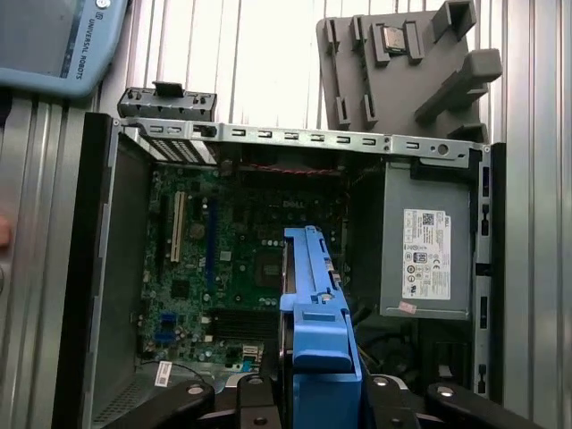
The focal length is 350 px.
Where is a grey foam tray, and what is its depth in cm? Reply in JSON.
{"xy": [403, 62], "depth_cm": 48.0}
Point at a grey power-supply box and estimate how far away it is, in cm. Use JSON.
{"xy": [424, 249], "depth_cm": 30.7}
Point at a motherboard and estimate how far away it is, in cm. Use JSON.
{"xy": [222, 258], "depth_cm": 43.5}
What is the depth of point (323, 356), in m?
0.109
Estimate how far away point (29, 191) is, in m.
0.451
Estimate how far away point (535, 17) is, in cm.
50.4
